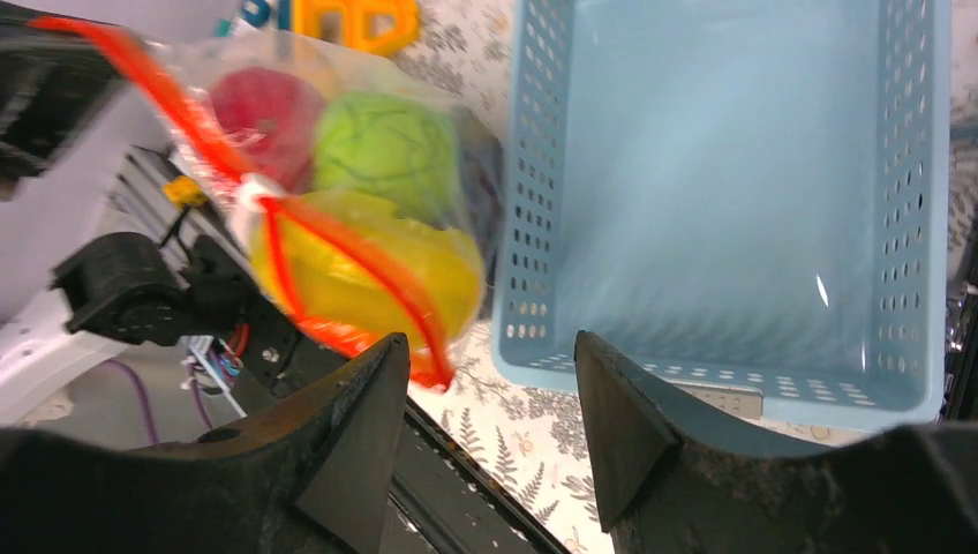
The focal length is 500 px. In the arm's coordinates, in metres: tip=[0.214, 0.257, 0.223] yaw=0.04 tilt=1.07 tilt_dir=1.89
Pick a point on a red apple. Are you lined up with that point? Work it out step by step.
Red apple: pixel (266, 104)
Going straight down, the gripper lands at: (640, 345)
Offset right in the image: about -0.116 m
Offset up in the image: about 0.107 m
Image right, in the arm's axes = (cos(yaw), sin(yaw)) = (cos(0.04), sin(0.04)) = (0.999, 0.040)
Image up, in the arm's axes = (-sin(yaw), cos(yaw)) = (-0.040, 0.999)
Move = offset right * image right + offset up * image up = -0.116 * (0.999, 0.040) + 0.107 * (-0.040, 0.999) = (-0.120, 0.102) m
New position = tip + move = (0.214, 0.257) + (-0.120, 0.102) = (0.094, 0.359) m
Distance to move = sqrt((-0.120)^2 + 0.102^2) = 0.157 m
Lined up (within 0.02 m)? 0.157 >= 0.02, so no
